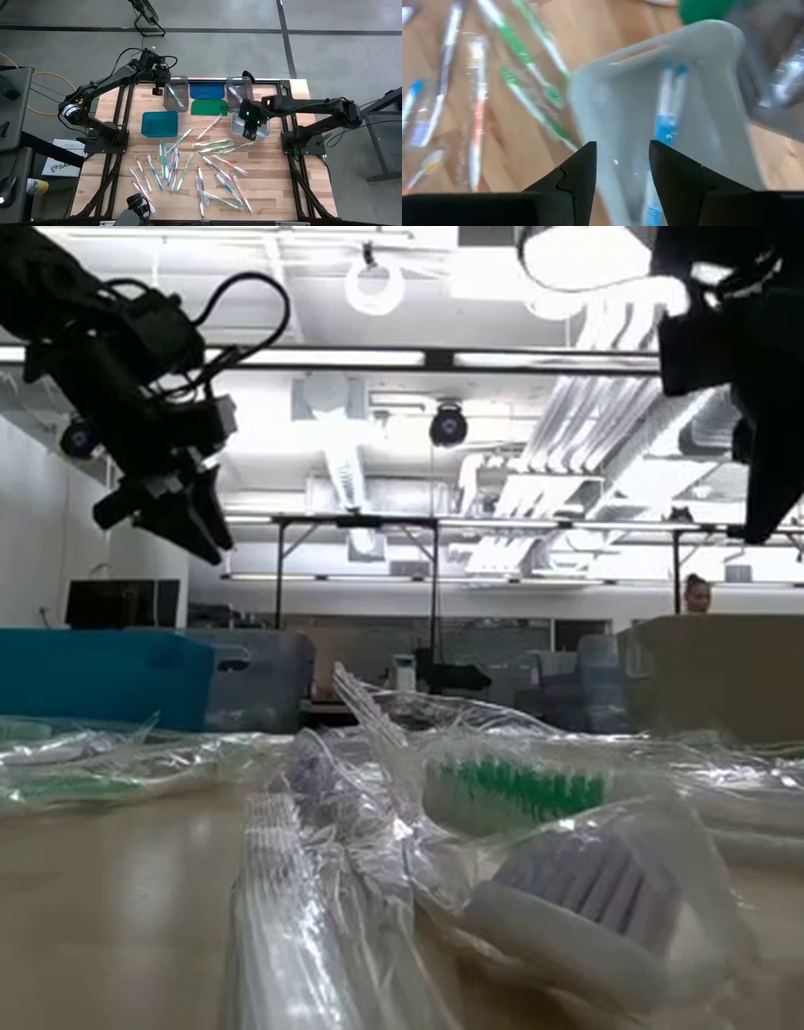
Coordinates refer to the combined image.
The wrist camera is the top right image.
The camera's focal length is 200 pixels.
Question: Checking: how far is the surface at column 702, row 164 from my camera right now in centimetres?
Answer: 23.1 centimetres

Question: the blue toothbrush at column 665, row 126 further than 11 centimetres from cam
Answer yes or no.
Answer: yes

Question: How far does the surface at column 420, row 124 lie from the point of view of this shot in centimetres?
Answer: 24.7 centimetres

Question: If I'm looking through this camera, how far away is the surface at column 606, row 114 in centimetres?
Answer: 23.4 centimetres

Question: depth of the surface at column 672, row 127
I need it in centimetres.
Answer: 21.8 centimetres

